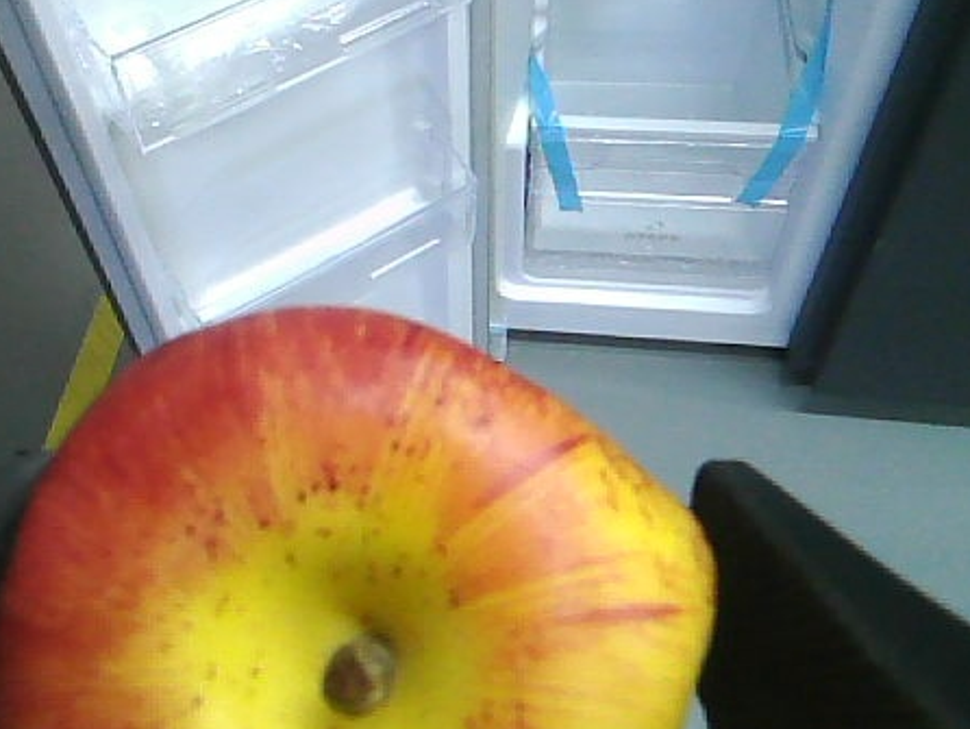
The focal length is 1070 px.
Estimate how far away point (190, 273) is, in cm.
90.3
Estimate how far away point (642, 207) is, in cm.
123.0
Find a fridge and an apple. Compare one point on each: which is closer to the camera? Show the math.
Fridge: pixel (483, 59), depth ≈ 92.7 cm
Apple: pixel (333, 573), depth ≈ 9.4 cm
Depths: 9.4 < 92.7
Answer: apple
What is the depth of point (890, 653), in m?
0.08
